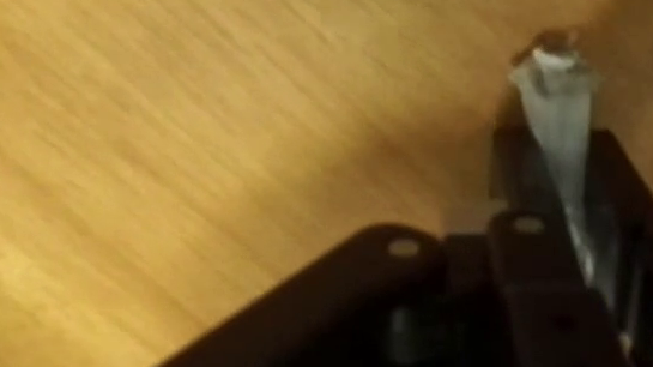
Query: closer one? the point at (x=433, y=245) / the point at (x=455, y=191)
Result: The point at (x=433, y=245).
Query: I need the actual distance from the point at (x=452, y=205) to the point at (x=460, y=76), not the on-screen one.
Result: Approximately 0.027 m.
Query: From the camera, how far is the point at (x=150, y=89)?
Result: Approximately 0.174 m.
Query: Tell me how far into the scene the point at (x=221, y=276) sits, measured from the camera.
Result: Approximately 0.187 m.
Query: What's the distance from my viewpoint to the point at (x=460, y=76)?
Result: Approximately 0.169 m.
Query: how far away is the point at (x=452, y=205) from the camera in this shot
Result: Approximately 0.178 m.
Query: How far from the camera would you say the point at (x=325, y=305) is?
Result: Approximately 0.110 m.
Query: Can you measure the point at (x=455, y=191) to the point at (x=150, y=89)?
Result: Approximately 0.064 m.
